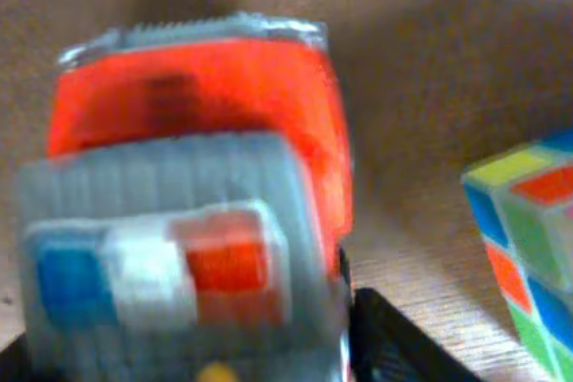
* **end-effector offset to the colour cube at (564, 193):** 6.7 centimetres right, 2.8 centimetres up and 0.3 centimetres forward
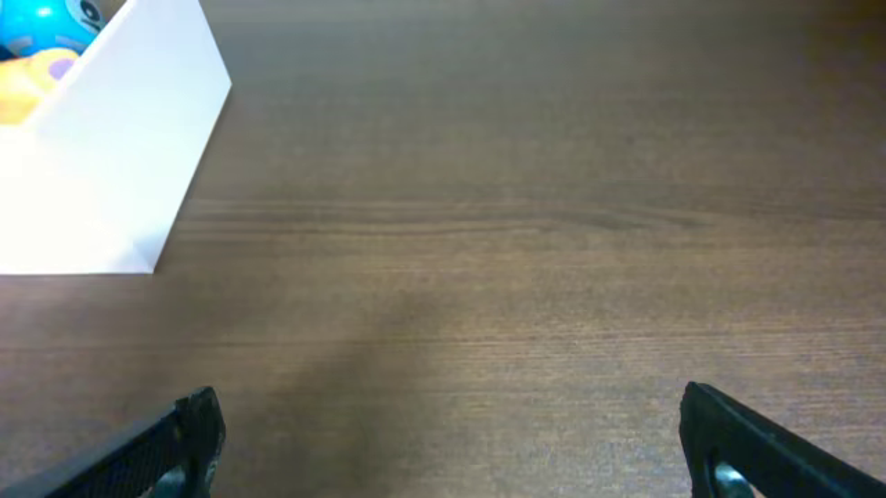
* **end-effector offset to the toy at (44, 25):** 24.5 centimetres left, 8.2 centimetres up and 23.4 centimetres forward
